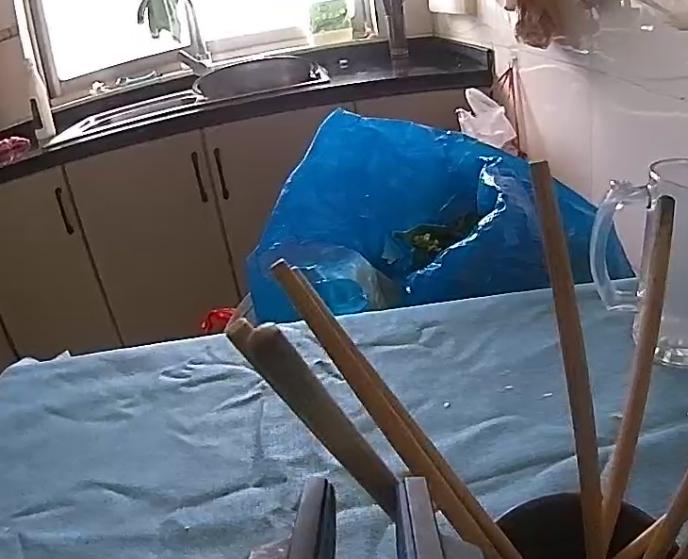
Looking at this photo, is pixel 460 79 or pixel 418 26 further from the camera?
pixel 418 26

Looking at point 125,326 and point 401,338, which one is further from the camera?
point 125,326

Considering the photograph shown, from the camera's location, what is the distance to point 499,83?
127.3 cm

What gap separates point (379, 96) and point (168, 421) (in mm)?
1092

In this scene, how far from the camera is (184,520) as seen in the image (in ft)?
1.09

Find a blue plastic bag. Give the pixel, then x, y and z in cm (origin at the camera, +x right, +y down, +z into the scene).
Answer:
(372, 188), at (3.7, -12.0, 75.5)

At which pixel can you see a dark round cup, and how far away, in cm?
[537,534], 19.9 cm

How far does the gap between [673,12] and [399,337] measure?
45.9 centimetres

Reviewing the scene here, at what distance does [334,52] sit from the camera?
5.846ft

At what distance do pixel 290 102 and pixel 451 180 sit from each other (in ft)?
2.24

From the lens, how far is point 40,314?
58.86 inches

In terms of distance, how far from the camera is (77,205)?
1.37m

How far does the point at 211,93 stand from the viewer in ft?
4.81

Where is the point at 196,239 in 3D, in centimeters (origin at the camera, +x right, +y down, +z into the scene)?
(-37.5, -10.5, 144.7)

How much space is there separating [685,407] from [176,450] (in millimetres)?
375

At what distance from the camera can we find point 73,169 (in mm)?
1326

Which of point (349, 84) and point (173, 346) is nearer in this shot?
point (173, 346)

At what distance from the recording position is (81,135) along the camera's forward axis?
135.9cm

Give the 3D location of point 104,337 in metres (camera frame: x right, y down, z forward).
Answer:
(-0.684, 0.150, 1.547)
